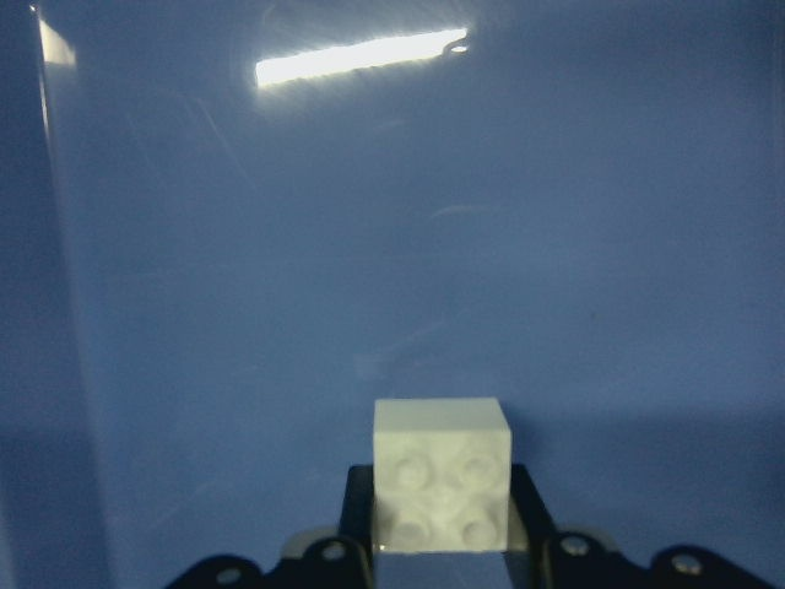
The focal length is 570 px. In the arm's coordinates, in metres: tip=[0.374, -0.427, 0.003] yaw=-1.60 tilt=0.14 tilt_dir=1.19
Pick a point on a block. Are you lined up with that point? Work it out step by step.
Block: pixel (443, 450)
Spot straight below the gripper: (437, 499)
Gap right in the image ≈ 0.003 m
Gap up in the image ≈ 0.024 m
Image right, in the arm's axes = (cos(yaw), sin(yaw)) = (cos(-1.60), sin(-1.60)) = (-0.029, -1.000)
Image up, in the arm's axes = (-sin(yaw), cos(yaw)) = (1.000, -0.029)
Move = gap right · image right + gap up · image up = 0.003 · (-0.029, -1.000) + 0.024 · (1.000, -0.029) = (0.024, -0.004) m
New position = tip + move = (0.374, -0.427) + (0.024, -0.004) = (0.398, -0.431) m
Length of the move = √(0.024² + (-0.004)²) = 0.024 m
Lined up (within 0.02 m)? 0.024 ≥ 0.02, so no
